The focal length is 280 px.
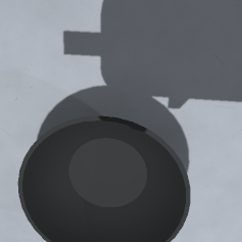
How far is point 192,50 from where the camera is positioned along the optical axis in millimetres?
192

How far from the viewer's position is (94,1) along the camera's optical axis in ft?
0.611

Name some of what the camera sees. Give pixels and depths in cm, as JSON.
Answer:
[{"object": "bowl", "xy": [104, 190], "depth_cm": 22.5}]

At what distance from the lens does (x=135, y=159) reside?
21.5cm

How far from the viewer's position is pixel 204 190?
8.81 inches

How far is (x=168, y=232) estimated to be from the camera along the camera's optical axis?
19.7cm

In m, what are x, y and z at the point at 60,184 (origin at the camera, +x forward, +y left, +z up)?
(0.220, 0.048, -0.050)

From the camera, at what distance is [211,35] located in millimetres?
188

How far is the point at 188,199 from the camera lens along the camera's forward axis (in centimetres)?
18.4

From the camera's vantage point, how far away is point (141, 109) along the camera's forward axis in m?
0.206
